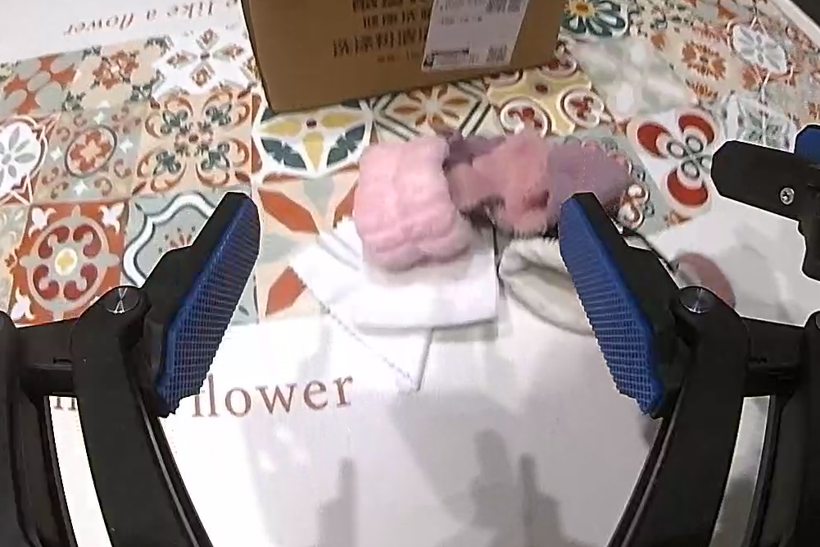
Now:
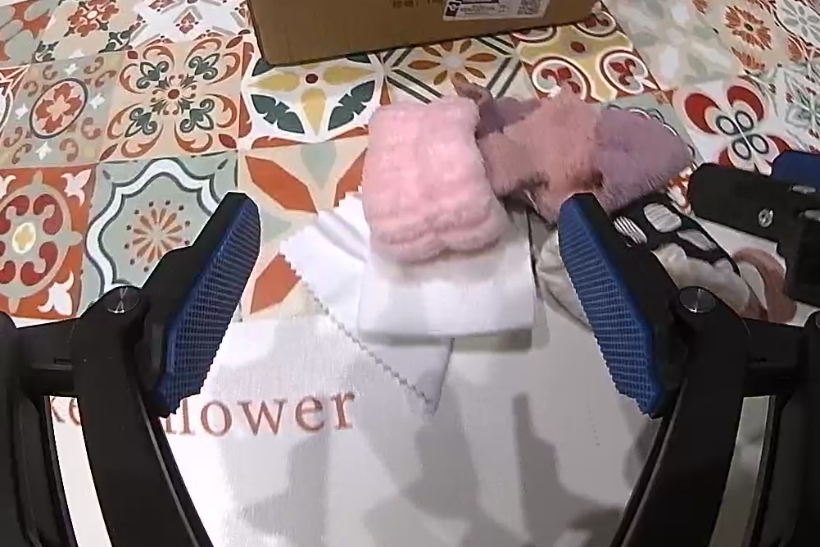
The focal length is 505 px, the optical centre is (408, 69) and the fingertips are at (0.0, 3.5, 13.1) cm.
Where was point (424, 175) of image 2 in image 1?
[401, 198]
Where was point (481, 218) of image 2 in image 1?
[447, 230]
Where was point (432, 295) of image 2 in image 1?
[414, 295]
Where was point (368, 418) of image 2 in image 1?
[364, 397]
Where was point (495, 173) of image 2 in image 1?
[460, 195]
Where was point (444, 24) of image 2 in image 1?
[422, 73]
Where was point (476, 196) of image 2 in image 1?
[442, 212]
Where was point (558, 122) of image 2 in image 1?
[519, 154]
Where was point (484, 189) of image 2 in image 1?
[449, 207]
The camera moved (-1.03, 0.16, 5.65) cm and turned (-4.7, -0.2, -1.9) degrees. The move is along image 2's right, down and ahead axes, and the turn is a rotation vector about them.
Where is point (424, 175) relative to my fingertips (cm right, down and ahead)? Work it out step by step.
In image 1: (401, 198)
Lens distortion: small
Without the rotation = (401, 198) rotated by (4.7, 0.2, 1.9) degrees = (399, 154)
Shift in x = 399 - 424 = -25 px
Pixels from centre = 399 - 408 = -9 px
Depth = (focal length × move right - pixels from centre × move ahead) / shift = (505 × (-1.03) - (-9) × 5.65) / (-25) = (-520.15 - (-50.85)) / (-25) = -469.3 / (-25) = 18.8 cm
Right of the camera = (x - centre x) × depth / focal length = (424 - 408) × 18.8 / 505 = 0.6 cm
Down from the camera = (y - centre y) × depth / focal length = (175 - 69) × 18.8 / 505 = 3.9 cm
Offset = (right, down, depth) - fingertips = (0.6, 3.9, 18.8) - (0.0, 3.5, 13.1) = (0.6, 0.4, 5.7) cm
If I closed now, would that point be between the fingertips? no
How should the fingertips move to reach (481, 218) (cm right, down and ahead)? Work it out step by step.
In image 1: (447, 230)
Lens distortion: small
Without the rotation = (447, 230) rotated by (4.7, 0.2, 1.9) degrees = (443, 187)
Shift in x = 443 - 481 = -38 px
Pixels from centre = 443 - 408 = 35 px
Depth = (focal length × move right - pixels from centre × move ahead) / shift = (505 × (-1.03) - 35 × 5.65) / (-38) = (-520.15 - 197.75) / (-38) = -717.9 / (-38) = 18.9 cm
Right of the camera ≈ 2.8 cm
Down from the camera ≈ 5.8 cm
Offset = (right, down, depth) - fingertips = (2.8, 5.8, 18.9) - (0.0, 3.5, 13.1) = (2.8, 2.3, 5.8) cm
If I closed now, would that point be between the fingertips? no
